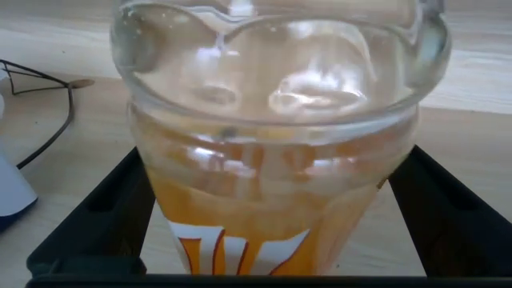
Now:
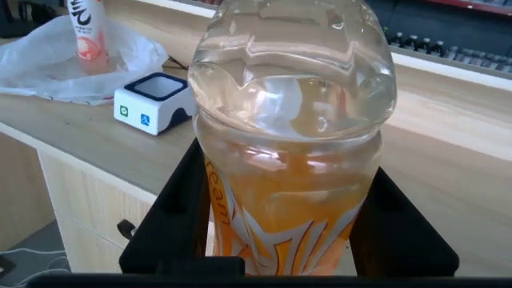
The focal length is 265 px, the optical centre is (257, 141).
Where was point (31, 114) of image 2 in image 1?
out of view
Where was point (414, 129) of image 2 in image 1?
[446, 104]
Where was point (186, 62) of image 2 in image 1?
[71, 74]
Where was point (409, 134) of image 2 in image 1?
[444, 116]
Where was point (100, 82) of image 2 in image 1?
out of view
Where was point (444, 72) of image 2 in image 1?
out of view
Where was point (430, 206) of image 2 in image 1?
out of view
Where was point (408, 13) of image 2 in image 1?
out of view
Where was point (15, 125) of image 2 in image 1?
out of view
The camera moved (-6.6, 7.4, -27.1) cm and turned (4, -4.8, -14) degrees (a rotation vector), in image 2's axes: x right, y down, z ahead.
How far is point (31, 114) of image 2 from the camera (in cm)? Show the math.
In image 1: out of view, so can't triangulate
Estimated depth ≈ 45.9 cm
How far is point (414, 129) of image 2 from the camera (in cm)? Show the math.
In image 1: (446, 104)
Lens distortion: small
Without the rotation = (446, 104) rotated by (-4, 4.8, 14) degrees = (483, 173)
Parallax in x = 483 - 414 = 69 px
Pixels from centre = 483 - 257 = 226 px
Depth = (focal length * move right - pixels from centre * move ahead) / parallax = (265 * (-6.6) - 226 * (-27.1)) / 69 = (-1749 - (-6124.6)) / 69 = 4375.6 / 69 = 63.4 cm
